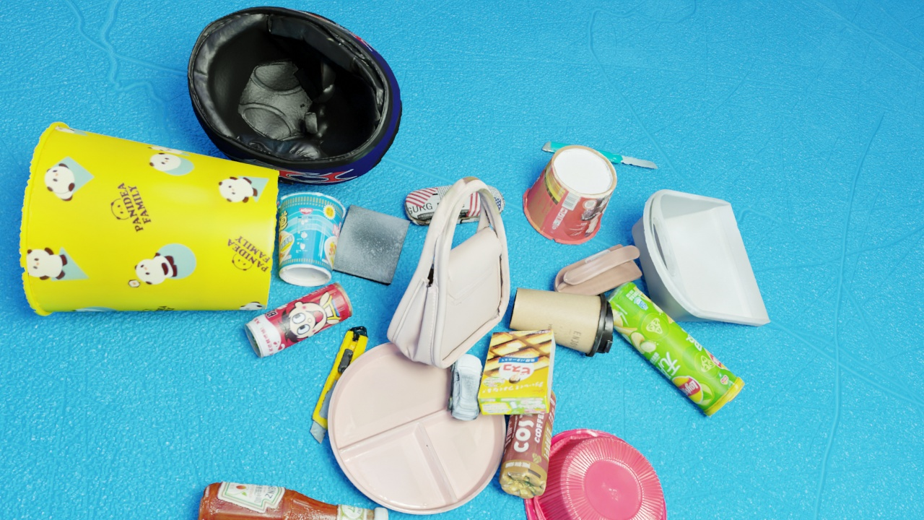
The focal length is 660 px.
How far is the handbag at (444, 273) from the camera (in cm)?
85.7
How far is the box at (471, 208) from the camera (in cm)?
105.4
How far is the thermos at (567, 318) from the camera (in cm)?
95.1
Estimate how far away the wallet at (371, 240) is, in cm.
99.0
